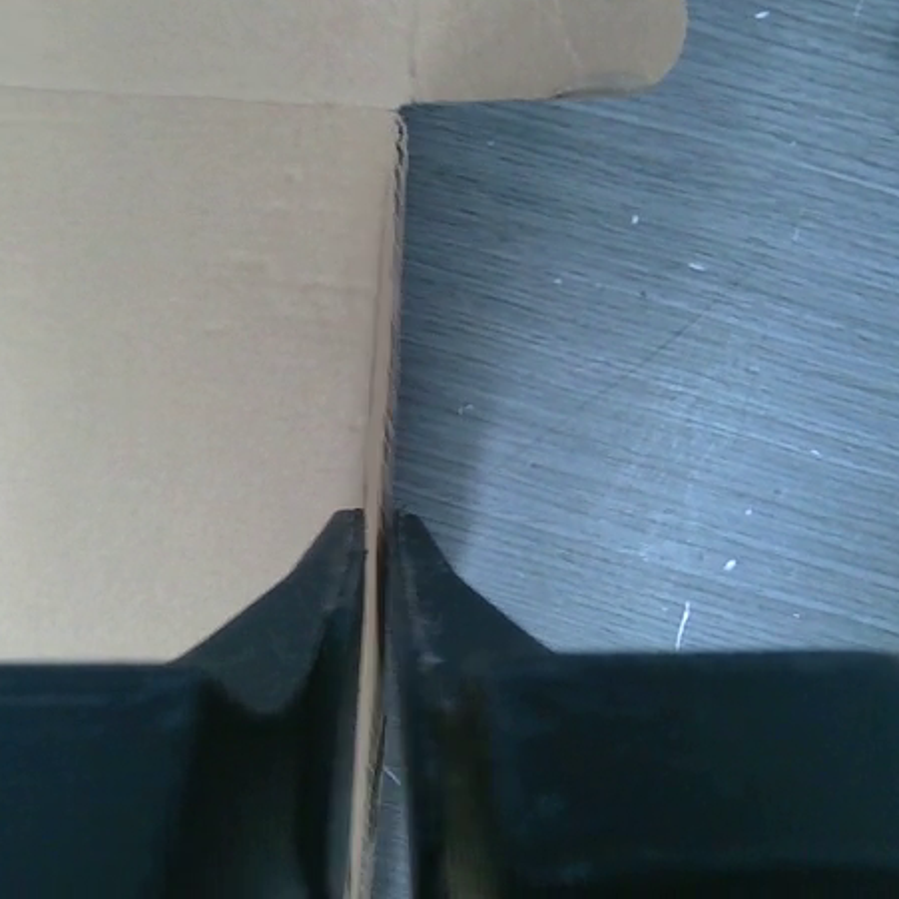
The remaining forward travel before the fingers are even with the cardboard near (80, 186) is 0.12m.
To line up with the cardboard, the gripper must shift left.
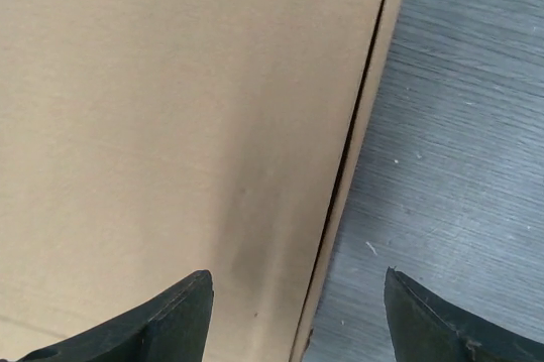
The remaining forward travel before the fingers are even with the cardboard near (172, 126) is 0.05m.
To line up with the cardboard near (172, 126), the gripper must shift left.
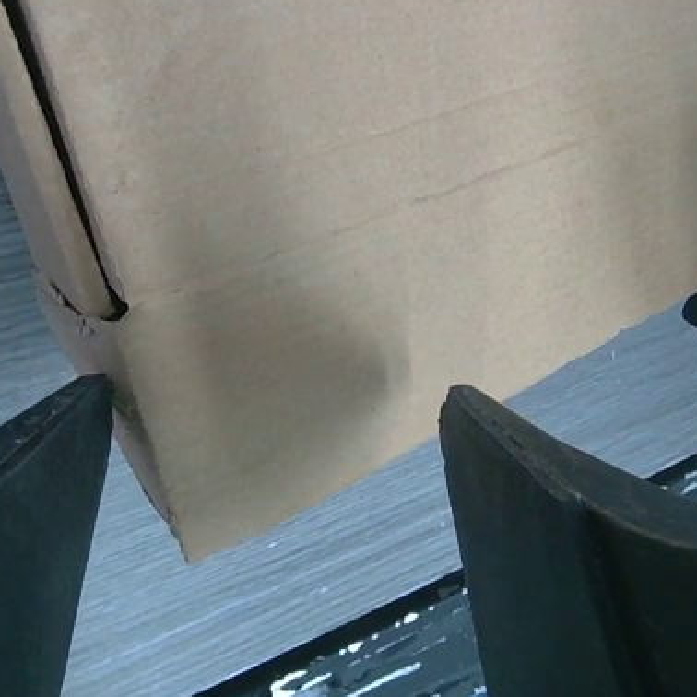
The remaining forward travel before the fingers are even with the cardboard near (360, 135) is 0.04m.
To line up with the cardboard, the gripper must shift right.
